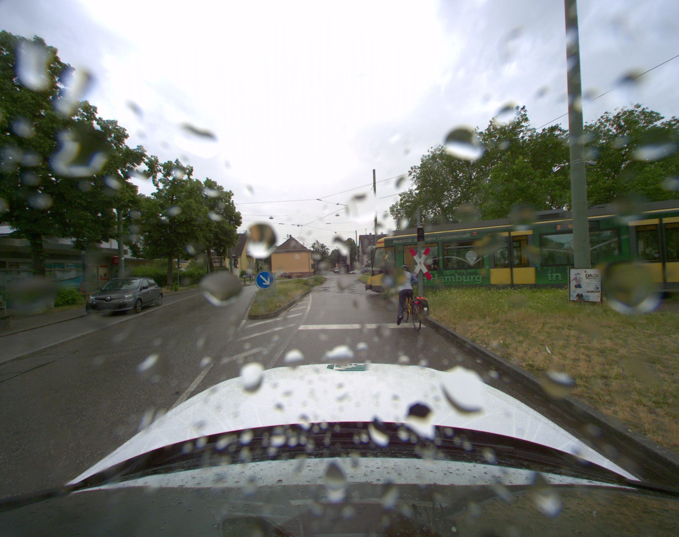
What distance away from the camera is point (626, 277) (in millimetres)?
8847

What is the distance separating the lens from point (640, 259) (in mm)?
10505

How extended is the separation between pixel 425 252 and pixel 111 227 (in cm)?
1859

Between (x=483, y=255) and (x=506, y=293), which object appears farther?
(x=483, y=255)

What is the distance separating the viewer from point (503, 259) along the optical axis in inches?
408

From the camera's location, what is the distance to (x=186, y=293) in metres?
20.9

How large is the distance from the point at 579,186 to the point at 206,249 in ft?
105

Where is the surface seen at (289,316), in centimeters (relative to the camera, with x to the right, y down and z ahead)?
(-186, 165, 859)

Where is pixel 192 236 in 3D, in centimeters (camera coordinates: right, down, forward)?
(-1406, -279, 2349)

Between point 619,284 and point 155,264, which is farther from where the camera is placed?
point 155,264

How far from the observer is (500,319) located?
6039 mm

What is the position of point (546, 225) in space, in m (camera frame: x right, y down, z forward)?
(7.82, -1.58, 9.81)

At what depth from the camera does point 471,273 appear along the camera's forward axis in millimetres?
10969

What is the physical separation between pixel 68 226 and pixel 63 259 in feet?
27.5

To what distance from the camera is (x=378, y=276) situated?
42.7 ft

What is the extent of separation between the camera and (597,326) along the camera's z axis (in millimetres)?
5293

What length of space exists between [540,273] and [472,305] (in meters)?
5.23

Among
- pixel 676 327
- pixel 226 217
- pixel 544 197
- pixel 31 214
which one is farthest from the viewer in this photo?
pixel 226 217

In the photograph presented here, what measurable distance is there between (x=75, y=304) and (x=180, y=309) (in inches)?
288

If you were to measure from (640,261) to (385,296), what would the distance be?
29.4 feet

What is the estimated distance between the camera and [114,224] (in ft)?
51.5

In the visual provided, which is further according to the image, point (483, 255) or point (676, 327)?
point (483, 255)

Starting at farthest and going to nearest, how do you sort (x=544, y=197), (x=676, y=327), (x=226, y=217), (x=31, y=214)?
(x=226, y=217) > (x=544, y=197) > (x=31, y=214) > (x=676, y=327)
